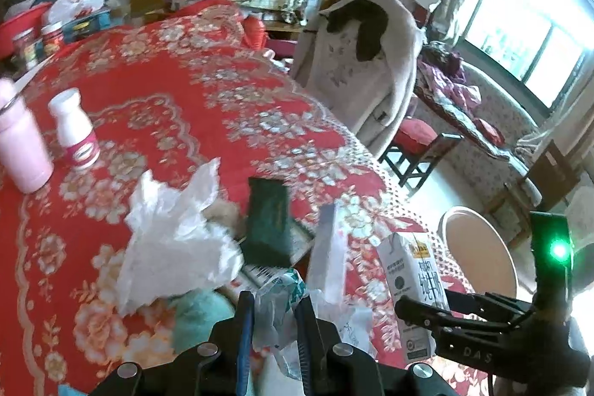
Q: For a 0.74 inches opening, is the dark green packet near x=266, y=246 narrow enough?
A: Nope
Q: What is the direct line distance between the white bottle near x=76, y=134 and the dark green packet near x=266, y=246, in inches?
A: Roughly 11.0 inches
